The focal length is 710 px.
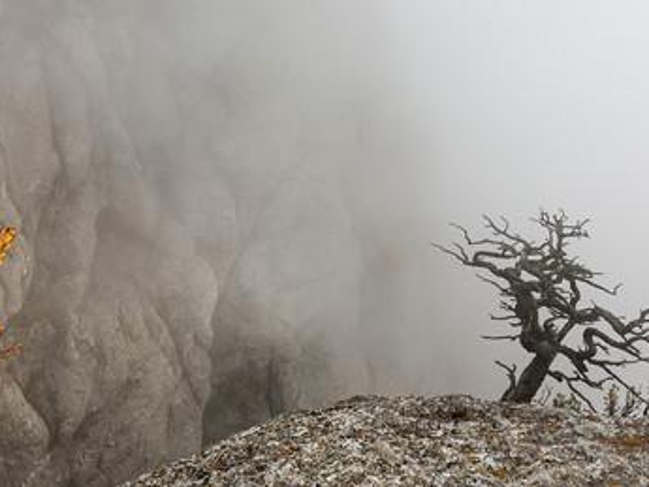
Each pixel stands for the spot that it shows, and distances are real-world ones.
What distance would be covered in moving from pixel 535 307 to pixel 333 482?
63.2ft

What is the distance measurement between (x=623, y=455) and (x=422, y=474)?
181 inches

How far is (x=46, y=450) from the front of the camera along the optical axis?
79.9 m

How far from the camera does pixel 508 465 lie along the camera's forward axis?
14990 millimetres

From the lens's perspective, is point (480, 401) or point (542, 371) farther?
point (542, 371)

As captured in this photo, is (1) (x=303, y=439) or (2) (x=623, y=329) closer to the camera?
(1) (x=303, y=439)

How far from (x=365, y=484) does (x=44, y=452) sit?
7420 centimetres

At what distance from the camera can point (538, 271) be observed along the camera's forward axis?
31943 mm

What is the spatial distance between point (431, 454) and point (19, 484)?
72.1m

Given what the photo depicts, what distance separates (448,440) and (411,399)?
10.1ft

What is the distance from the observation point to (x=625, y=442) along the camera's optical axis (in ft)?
52.4

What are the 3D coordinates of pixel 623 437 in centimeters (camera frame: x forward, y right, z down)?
(1626, 694, 448)

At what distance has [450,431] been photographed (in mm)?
16542

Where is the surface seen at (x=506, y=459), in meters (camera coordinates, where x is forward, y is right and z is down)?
(15.19, 3.93, 4.64)

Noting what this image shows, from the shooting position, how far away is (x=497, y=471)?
1473 centimetres

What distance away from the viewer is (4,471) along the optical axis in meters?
75.0

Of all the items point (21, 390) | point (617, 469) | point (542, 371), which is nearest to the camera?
point (617, 469)

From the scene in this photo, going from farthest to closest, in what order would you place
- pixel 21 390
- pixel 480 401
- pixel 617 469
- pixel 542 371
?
pixel 21 390, pixel 542 371, pixel 480 401, pixel 617 469

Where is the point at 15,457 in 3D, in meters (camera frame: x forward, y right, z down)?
(76.20, -32.13, 22.39)

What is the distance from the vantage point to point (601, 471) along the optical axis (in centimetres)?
1473

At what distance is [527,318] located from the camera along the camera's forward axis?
104 feet

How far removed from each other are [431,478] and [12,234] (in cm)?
1096
